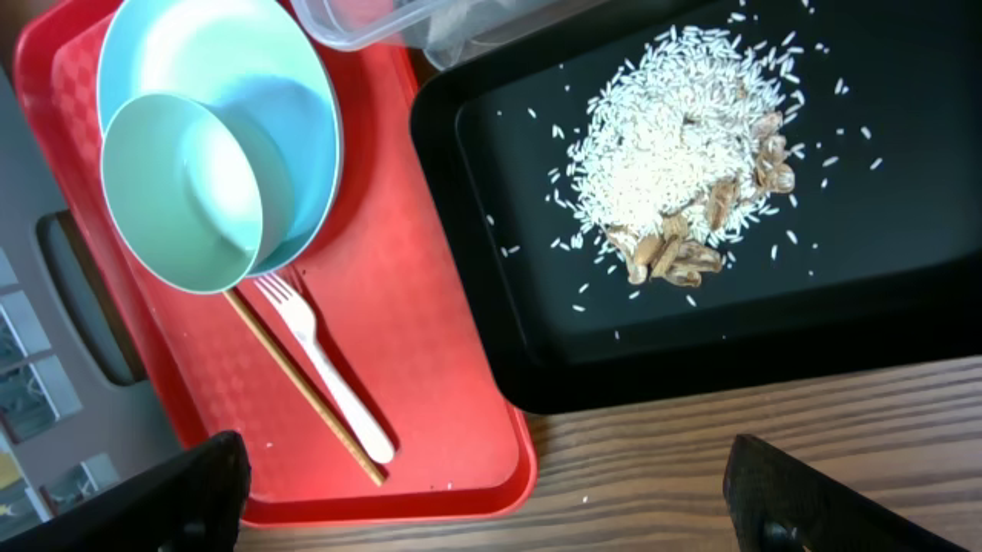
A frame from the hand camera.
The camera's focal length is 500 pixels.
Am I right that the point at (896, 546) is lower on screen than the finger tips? yes
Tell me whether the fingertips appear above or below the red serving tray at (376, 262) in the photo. below
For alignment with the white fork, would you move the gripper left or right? left
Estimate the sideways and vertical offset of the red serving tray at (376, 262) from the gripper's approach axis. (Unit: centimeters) 7.2 to the left, 5.6 down
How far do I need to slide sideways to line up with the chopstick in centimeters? 14.8 to the left
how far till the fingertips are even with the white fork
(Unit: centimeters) 22.9
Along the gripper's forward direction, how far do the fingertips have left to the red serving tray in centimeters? 22.4
